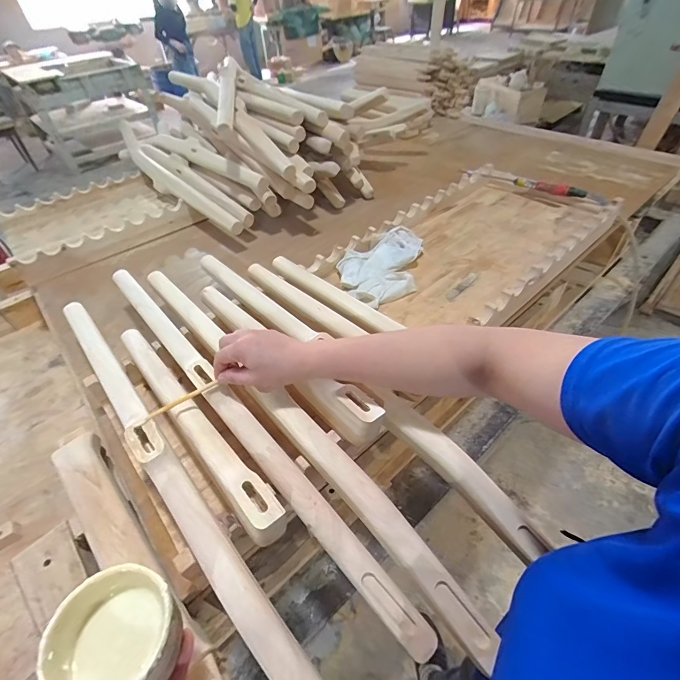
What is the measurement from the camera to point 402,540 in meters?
0.369

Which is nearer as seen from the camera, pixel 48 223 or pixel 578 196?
pixel 578 196

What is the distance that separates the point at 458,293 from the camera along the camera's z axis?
28.00 inches

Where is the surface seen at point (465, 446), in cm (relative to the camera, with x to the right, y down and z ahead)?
(23.7, 20.1, 70.0)

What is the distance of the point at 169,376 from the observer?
0.516 metres

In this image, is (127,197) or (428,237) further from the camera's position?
(127,197)

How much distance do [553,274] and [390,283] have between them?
1.057ft

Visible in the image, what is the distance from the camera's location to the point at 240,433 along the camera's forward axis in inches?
17.69

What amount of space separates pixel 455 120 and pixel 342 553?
5.190 ft

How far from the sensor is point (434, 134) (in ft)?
4.443

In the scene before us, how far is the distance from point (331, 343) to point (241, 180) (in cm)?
66.5

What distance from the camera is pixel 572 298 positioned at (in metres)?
0.960

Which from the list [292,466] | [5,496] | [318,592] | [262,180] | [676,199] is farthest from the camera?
[676,199]

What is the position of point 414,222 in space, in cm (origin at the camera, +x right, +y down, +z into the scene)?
(17.5, -27.5, 86.8)

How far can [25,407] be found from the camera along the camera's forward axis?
80.1cm

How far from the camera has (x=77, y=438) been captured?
539mm

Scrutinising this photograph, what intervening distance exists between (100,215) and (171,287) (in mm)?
574

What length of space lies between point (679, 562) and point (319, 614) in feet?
1.601

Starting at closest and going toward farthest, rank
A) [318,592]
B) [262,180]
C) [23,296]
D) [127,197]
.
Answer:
[318,592] → [262,180] → [23,296] → [127,197]

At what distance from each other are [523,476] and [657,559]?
1330 mm

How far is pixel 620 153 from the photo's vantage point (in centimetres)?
110.7

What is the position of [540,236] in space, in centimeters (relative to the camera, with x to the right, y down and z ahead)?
(45.3, -23.4, 83.7)

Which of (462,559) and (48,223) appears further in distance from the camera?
(462,559)
